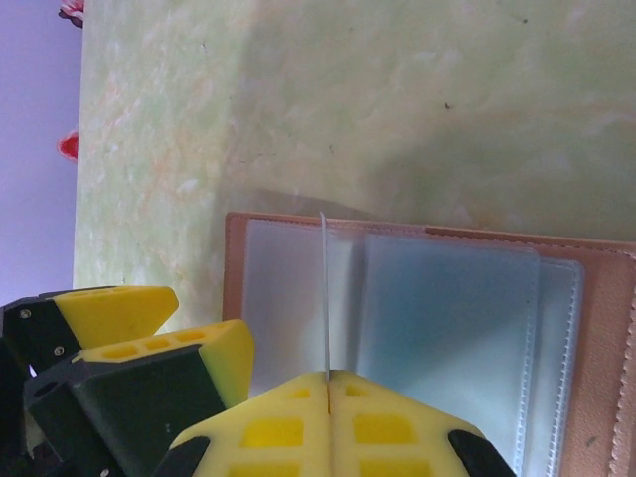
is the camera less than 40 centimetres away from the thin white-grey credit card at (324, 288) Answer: Yes
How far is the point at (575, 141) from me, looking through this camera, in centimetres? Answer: ~10.1 centimetres
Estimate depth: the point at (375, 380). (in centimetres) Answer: ~14.3 centimetres
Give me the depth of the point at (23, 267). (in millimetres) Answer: ~504 millimetres
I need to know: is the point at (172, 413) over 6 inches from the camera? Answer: No
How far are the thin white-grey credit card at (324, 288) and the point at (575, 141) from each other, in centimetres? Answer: ~9.8 centimetres
